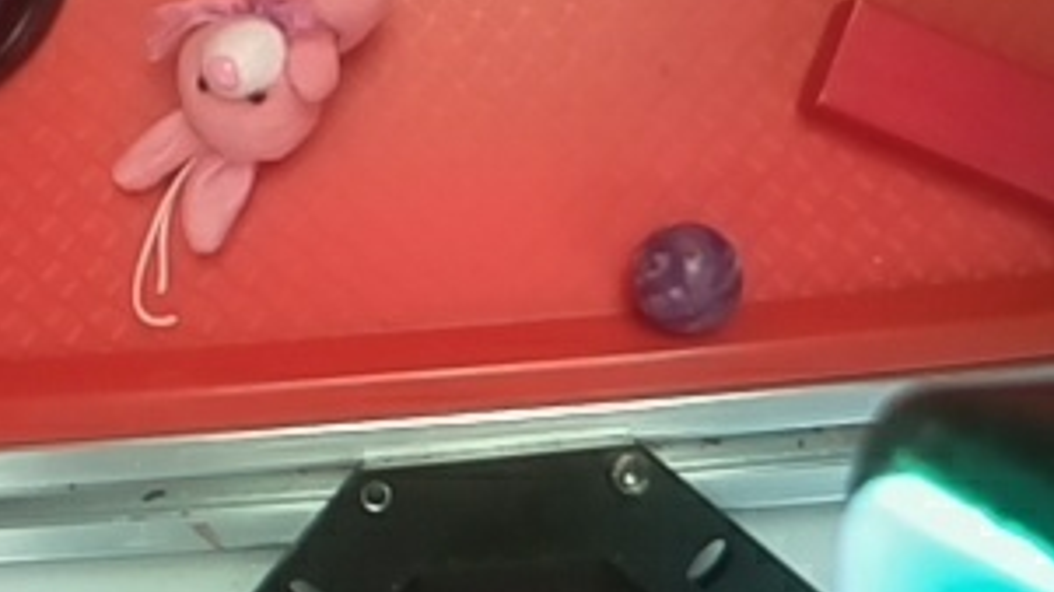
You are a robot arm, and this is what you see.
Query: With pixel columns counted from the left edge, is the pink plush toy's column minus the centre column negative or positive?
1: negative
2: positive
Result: 1: negative
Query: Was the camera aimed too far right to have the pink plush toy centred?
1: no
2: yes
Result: 2: yes
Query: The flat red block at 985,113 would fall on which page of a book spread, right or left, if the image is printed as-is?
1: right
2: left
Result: 1: right
